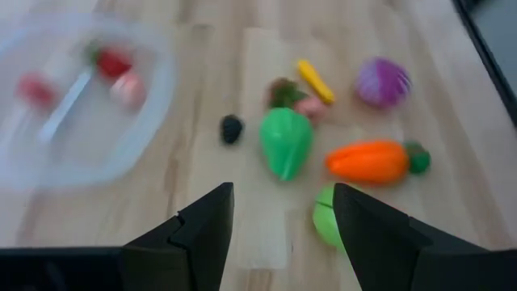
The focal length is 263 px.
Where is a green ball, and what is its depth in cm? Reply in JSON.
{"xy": [328, 226], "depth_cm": 20.2}
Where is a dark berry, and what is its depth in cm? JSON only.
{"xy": [232, 128], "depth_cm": 24.6}
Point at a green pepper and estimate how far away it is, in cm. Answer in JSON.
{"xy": [286, 142], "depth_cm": 22.1}
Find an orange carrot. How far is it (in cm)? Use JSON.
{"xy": [376, 162], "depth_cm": 22.5}
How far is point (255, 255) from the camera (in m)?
0.215
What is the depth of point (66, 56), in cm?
28.7
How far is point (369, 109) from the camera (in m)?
0.291
